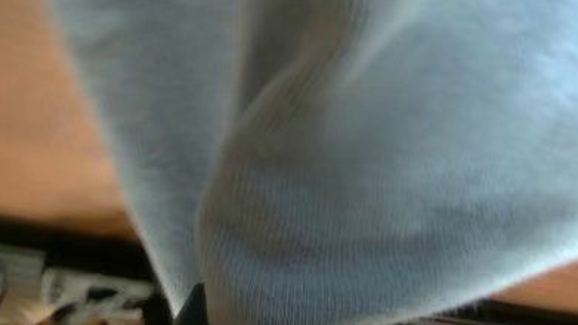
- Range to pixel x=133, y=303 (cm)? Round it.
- 31 cm
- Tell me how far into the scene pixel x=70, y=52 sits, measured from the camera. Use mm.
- 165 mm
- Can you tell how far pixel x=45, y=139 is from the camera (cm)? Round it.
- 21 cm
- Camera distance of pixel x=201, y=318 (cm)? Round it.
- 8 cm
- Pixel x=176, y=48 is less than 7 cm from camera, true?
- no
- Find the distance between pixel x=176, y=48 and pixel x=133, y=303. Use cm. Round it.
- 21 cm
